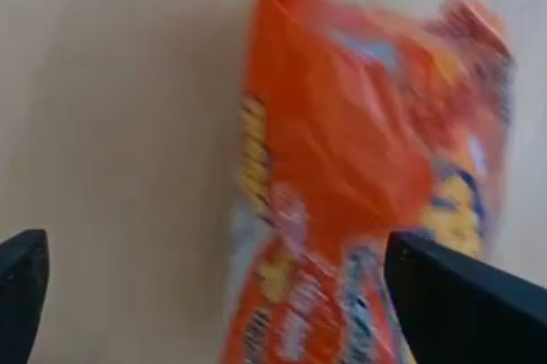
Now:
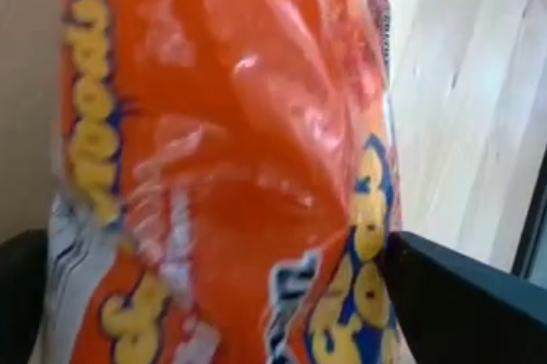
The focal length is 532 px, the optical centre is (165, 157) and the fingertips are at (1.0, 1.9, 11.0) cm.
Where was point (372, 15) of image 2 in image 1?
[479, 74]
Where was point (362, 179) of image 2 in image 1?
[442, 201]
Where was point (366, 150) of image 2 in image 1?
[445, 181]
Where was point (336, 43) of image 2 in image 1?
[414, 112]
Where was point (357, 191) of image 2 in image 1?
[435, 209]
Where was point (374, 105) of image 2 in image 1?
[463, 147]
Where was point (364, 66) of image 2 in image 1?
[454, 119]
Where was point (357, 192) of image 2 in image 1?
[435, 210]
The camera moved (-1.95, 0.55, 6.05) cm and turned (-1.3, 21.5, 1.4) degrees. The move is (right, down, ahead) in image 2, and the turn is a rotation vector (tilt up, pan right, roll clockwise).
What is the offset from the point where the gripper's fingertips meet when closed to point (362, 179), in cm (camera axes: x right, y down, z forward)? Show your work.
Match in image 1: (442, 201)
Lens distortion: small
With the camera's turn undone = (442, 201) rotated by (1.3, -21.5, -1.4) degrees = (221, 181)
Disparity in x = 221 - 362 = -141 px
Pixels from centre = 221 - 165 = 56 px
Depth = (focal length * move right - pixels from centre * move ahead) / disparity = (532 * (-1.95) - 56 * 6.05) / (-141) = (-1037.4 - 338.8) / (-141) = -1376.2 / (-141) = 9.8 cm
Right of the camera = (x - centre x) * depth / focal length = (362 - 165) * 9.8 / 532 = 3.6 cm
Down from the camera = (y - centre y) * depth / focal length = (179 - 157) * 9.8 / 532 = 0.4 cm
From the fingertips = (right, down, depth) - fingertips = (3.6, 0.4, 9.8) - (1.0, 1.9, 11.0) = (2.6, -1.5, -1.2) cm
Between the fingers? maybe
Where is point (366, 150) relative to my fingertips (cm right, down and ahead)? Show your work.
Match in image 1: (445, 181)
Lens distortion: small
With the camera's turn undone = (445, 181) rotated by (1.3, -21.5, -1.4) degrees = (224, 163)
Disparity in x = 224 - 366 = -142 px
Pixels from centre = 224 - 165 = 59 px
Depth = (focal length * move right - pixels from centre * move ahead) / disparity = (532 * (-1.95) - 59 * 6.05) / (-142) = (-1037.4 - 356.95) / (-142) = -1394.35 / (-142) = 9.8 cm
Right of the camera = (x - centre x) * depth / focal length = (366 - 165) * 9.8 / 532 = 3.7 cm
Down from the camera = (y - centre y) * depth / focal length = (150 - 157) * 9.8 / 532 = -0.1 cm
From the fingertips = (right, down, depth) - fingertips = (3.7, -0.1, 9.8) - (1.0, 1.9, 11.0) = (2.7, -2.0, -1.2) cm
Between the fingers? no
